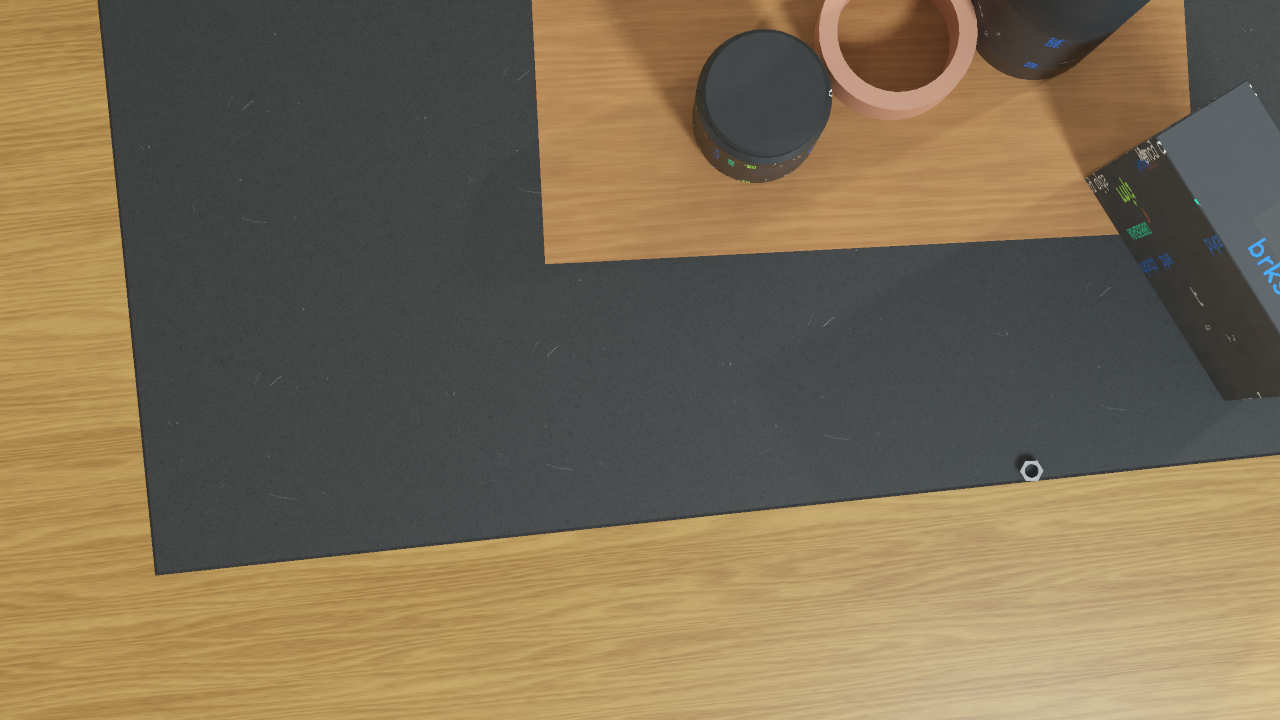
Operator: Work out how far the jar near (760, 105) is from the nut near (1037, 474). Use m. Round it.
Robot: 0.3
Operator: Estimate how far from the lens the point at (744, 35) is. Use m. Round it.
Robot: 1.5
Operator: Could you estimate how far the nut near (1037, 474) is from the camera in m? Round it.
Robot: 1.6
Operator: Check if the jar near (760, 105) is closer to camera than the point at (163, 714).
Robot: yes
